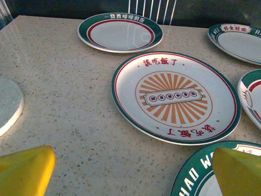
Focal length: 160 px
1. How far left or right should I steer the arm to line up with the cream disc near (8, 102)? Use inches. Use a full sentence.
With respect to the gripper tips, the lateral displacement of the cream disc near (8, 102) is 6.3 in left.
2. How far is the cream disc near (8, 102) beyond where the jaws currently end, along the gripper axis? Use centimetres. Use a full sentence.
Depth-wise, along the approach, the cream disc near (8, 102) lies in front of the fingers by 10.7 cm.
